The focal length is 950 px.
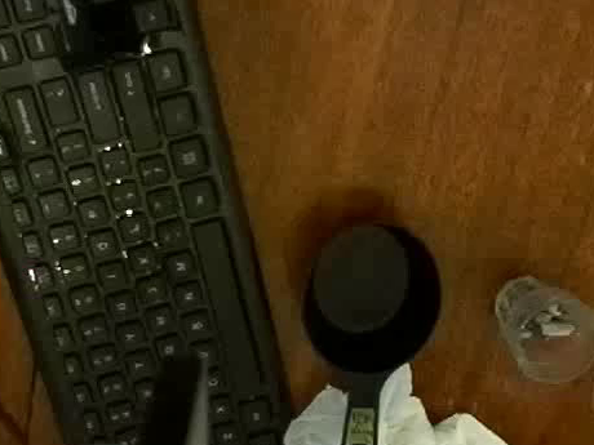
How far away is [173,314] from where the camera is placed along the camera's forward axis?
539 millimetres

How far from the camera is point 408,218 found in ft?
1.834

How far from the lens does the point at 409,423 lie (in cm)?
57.6

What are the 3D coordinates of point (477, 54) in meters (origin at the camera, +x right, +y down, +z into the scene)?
(0.099, -0.092, 0.535)

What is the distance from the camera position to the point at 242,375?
0.558m

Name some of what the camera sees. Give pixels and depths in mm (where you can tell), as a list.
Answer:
- black measuring cup (371,297): 566 mm
- black keyboard (91,147): 505 mm
- small clear glass cup (548,330)

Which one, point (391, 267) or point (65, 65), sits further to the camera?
point (391, 267)

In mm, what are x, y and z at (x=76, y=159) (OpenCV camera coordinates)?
(-117, -33, 505)

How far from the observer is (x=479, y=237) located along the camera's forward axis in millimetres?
567

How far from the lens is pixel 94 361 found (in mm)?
539

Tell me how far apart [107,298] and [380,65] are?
200 mm

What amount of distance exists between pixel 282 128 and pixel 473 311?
0.542 feet

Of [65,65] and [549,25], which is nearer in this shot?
[65,65]

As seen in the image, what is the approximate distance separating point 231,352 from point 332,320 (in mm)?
64

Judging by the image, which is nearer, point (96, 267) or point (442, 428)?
point (96, 267)

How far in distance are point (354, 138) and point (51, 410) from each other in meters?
0.246

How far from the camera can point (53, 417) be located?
1.874 feet

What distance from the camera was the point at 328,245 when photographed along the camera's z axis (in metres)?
0.553
